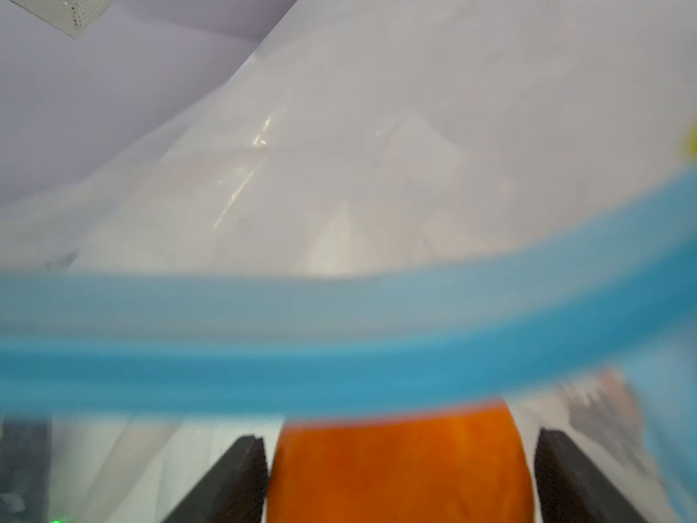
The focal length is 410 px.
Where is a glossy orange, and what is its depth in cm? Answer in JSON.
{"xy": [400, 505], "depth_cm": 7.5}
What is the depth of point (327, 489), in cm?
7.8
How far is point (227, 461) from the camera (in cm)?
8.2
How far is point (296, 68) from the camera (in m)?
0.396
